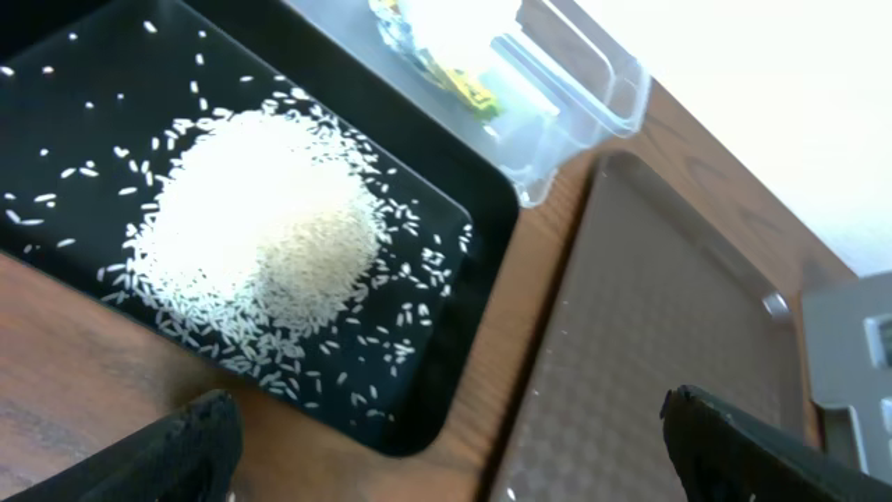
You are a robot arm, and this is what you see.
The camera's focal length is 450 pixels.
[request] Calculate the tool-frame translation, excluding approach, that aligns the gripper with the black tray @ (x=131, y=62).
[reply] Jog 16.9cm to the left and 5.8cm up.
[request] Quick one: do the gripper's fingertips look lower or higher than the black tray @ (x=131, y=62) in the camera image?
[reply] In the camera image, the gripper's fingertips appear lower than the black tray @ (x=131, y=62).
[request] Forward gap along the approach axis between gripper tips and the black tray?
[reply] Around 18.8cm to go.
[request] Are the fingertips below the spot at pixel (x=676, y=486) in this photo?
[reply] No.
